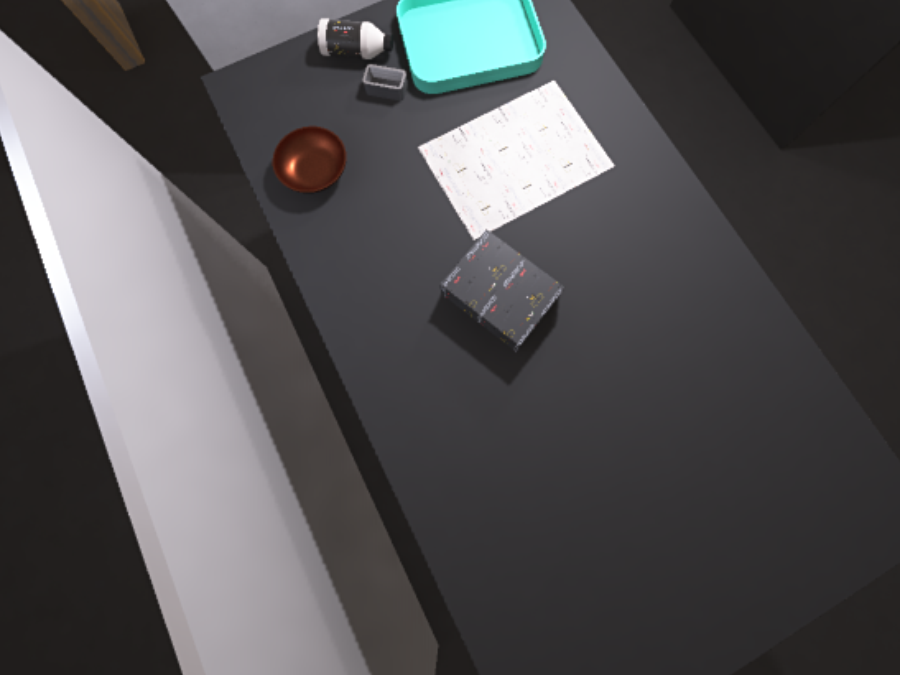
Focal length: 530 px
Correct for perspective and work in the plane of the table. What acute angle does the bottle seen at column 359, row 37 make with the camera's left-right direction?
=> 6°
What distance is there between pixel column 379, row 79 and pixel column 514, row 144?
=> 289 mm
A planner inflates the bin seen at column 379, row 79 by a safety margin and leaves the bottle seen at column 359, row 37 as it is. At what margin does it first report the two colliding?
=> 24 mm
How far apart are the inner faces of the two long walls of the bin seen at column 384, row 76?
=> 33 mm
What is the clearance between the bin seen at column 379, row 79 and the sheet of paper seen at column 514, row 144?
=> 104 mm
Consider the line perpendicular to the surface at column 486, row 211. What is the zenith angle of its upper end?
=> 0°
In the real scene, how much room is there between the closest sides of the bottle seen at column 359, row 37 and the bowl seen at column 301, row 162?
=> 164 mm
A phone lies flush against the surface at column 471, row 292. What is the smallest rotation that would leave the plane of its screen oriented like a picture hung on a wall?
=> 89°
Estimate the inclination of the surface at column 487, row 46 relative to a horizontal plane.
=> 0°
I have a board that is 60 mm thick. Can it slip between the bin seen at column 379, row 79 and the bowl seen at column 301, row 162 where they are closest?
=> Yep
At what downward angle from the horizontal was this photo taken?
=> 79°
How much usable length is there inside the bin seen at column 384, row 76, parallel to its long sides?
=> 66 mm
